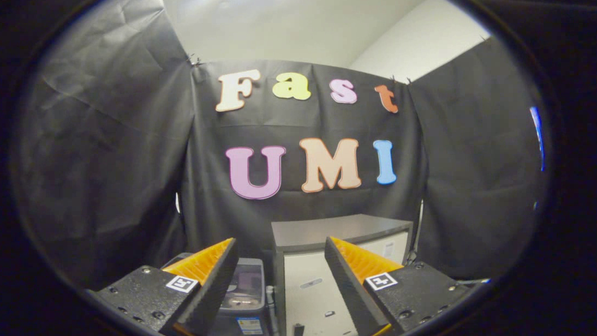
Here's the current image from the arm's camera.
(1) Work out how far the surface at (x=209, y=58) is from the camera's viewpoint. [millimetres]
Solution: About 1379 mm.
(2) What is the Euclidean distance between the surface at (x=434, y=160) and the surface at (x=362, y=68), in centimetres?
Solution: About 130.1 cm.
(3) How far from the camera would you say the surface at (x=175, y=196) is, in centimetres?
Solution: About 62.6 cm.
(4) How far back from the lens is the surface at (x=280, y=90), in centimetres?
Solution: About 84.6 cm.
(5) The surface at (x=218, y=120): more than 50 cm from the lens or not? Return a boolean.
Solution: True
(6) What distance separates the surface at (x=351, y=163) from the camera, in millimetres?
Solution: About 823 mm.
